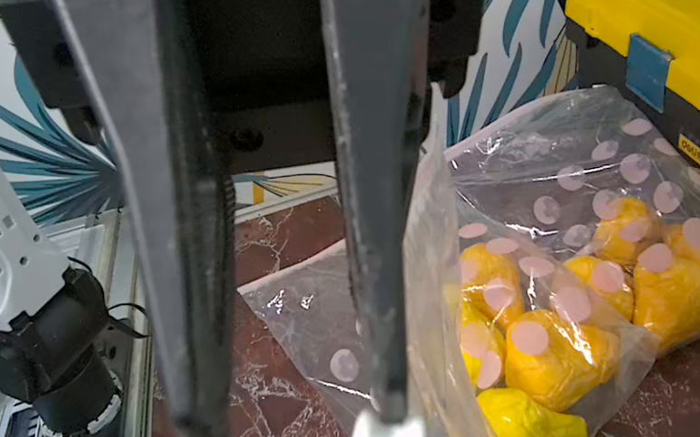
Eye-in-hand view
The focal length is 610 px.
Question: I'd like the distance from the camera to pixel [356, 43]. (Unit: cm) Just the number.
Answer: 8.9

Question: distance pixel [64, 419] and pixel [534, 96]
(Unit: cm) Just the number.
Answer: 69.5

Question: Is the camera more than 50 cm away from pixel [529, 154]? True or false?
Answer: True

Question: Which is nearer in depth, pixel [64, 419] or pixel [167, 173]?
Answer: pixel [167, 173]

